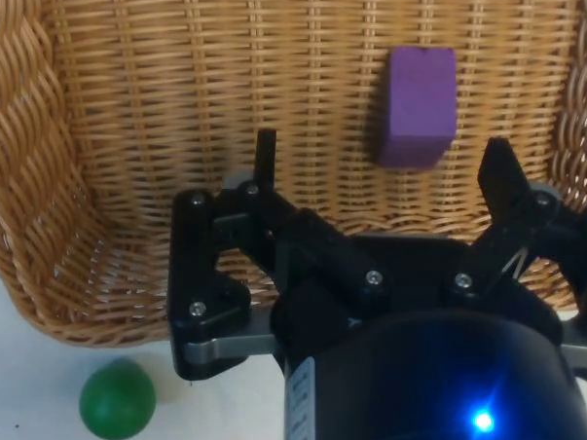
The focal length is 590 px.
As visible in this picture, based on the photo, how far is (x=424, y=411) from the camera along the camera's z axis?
0.103m

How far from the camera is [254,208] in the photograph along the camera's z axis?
174 mm

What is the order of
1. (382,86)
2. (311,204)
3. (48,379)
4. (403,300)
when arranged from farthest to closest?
(48,379), (311,204), (382,86), (403,300)

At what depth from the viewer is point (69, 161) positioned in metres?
0.282

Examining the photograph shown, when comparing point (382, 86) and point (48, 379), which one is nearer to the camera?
point (382, 86)

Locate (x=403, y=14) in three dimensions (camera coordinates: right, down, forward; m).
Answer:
(0.050, -0.093, 0.273)

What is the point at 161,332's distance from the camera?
28.3 centimetres

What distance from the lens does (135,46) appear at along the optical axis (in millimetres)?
266

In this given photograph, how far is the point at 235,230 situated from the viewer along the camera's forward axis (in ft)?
0.576

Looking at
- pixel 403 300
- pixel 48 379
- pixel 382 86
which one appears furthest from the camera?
pixel 48 379

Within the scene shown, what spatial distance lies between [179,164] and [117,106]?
39 millimetres

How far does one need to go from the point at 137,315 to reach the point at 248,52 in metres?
0.135

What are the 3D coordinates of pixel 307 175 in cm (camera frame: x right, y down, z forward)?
(0.7, -2.3, 30.5)

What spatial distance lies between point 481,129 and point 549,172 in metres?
0.050

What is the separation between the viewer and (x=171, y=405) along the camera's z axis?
391mm

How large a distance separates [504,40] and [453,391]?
0.224 m

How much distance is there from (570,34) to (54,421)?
375mm

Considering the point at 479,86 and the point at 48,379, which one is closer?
the point at 479,86

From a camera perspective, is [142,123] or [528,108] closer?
[142,123]

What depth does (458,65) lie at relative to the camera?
11.29 inches

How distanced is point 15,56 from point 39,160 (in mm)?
44

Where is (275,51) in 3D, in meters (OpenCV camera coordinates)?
(-0.008, -0.077, 0.273)

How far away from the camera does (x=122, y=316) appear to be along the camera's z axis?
285mm
